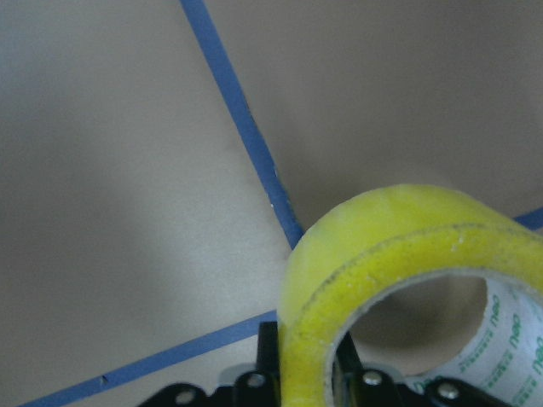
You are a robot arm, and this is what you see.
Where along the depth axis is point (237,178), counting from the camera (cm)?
19.9 cm

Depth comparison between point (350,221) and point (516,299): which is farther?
point (516,299)

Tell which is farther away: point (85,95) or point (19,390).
point (19,390)

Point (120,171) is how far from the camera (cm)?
20.2 cm

